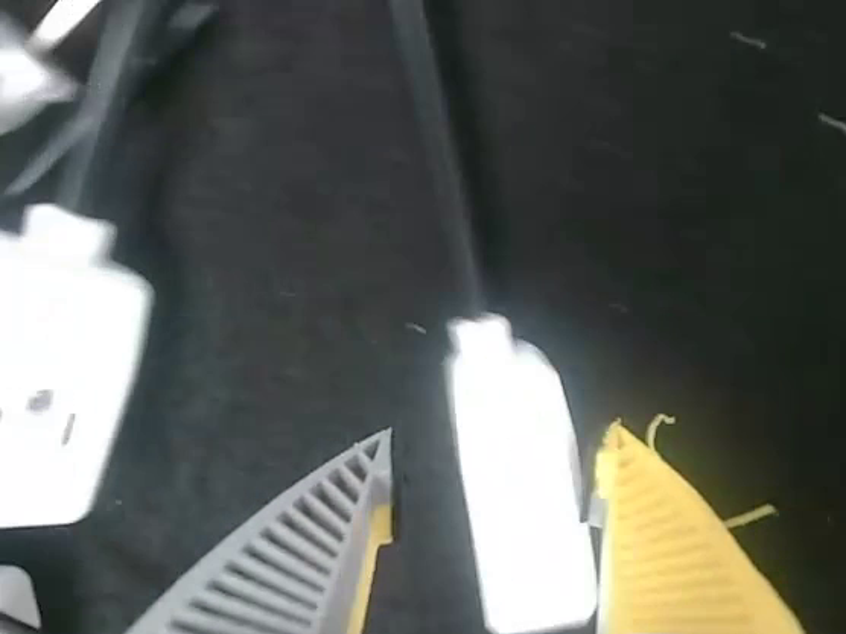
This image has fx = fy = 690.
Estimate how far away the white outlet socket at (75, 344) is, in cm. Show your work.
True size ≈ 5.8 cm
Endpoints: (75, 215), (75, 522)
Apparent size = 522 - 215 = 307 px
Distance from the camera = focal length · true size / apparent size = 690 · 5.8 / 307 = 13.0 cm
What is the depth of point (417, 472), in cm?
14.9
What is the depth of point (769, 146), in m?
0.14
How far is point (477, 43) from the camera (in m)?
0.13
